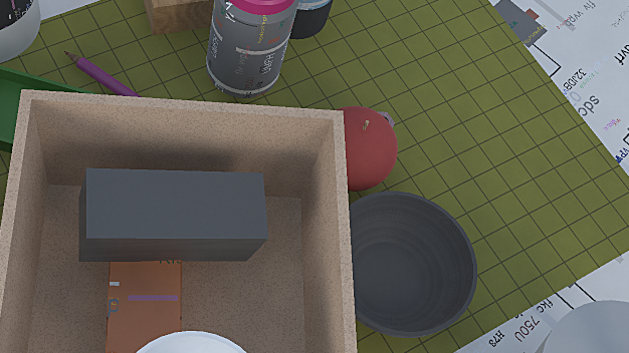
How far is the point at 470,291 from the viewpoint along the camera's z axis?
0.589 meters

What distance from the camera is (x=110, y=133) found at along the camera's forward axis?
1.778ft

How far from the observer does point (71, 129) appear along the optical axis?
0.536 meters

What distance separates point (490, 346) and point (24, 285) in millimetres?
328

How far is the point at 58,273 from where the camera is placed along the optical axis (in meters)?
0.576

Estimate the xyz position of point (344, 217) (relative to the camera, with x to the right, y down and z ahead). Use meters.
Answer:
(0.018, 0.024, 0.506)

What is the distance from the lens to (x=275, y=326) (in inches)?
23.18

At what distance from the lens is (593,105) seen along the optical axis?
2.417 ft

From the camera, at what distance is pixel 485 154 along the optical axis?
27.21 inches

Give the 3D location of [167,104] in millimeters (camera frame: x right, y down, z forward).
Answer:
(-91, -44, 518)

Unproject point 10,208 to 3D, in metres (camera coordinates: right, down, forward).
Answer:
(-0.172, 0.018, 0.468)

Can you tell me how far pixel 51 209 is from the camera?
596mm

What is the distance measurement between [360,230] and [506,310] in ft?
0.404

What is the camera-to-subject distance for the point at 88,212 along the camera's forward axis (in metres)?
0.497
